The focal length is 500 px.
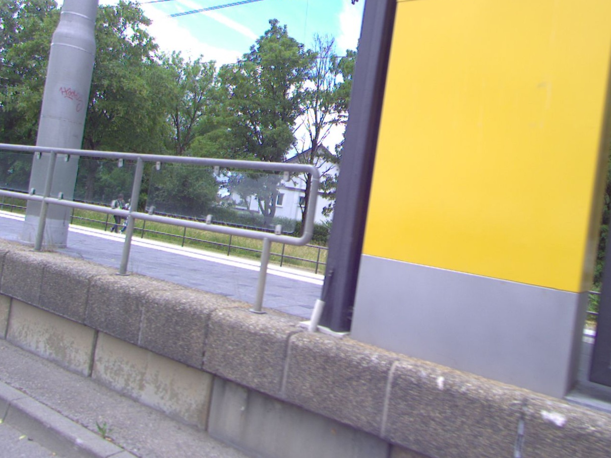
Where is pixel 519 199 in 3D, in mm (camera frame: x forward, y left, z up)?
(2199, -984, 128)

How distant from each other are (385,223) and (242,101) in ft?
87.1

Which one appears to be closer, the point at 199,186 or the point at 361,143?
the point at 361,143

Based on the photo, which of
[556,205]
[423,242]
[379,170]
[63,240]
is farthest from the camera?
[63,240]

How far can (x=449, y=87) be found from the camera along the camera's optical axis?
2.44 meters

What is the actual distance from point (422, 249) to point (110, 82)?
29.4 meters

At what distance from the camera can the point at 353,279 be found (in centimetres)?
272

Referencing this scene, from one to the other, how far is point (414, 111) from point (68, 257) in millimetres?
3432

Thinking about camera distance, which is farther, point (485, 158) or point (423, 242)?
point (423, 242)

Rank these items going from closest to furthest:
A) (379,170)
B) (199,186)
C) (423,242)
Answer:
(423,242)
(379,170)
(199,186)

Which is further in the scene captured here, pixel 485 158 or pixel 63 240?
pixel 63 240

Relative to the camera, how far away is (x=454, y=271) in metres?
2.36

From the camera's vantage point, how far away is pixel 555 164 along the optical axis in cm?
213

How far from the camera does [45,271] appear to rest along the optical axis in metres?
4.02

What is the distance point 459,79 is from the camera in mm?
2411

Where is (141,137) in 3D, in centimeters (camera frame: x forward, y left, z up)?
(3105, 976, 530)

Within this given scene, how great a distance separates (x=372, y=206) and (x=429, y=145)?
19.1 inches

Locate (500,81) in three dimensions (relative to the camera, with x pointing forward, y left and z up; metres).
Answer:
(2.30, -0.94, 0.68)

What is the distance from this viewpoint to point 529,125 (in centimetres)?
220

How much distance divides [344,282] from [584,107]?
1442mm

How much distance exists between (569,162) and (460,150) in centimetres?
50

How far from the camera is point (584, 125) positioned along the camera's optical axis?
2.06m

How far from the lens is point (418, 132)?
253cm
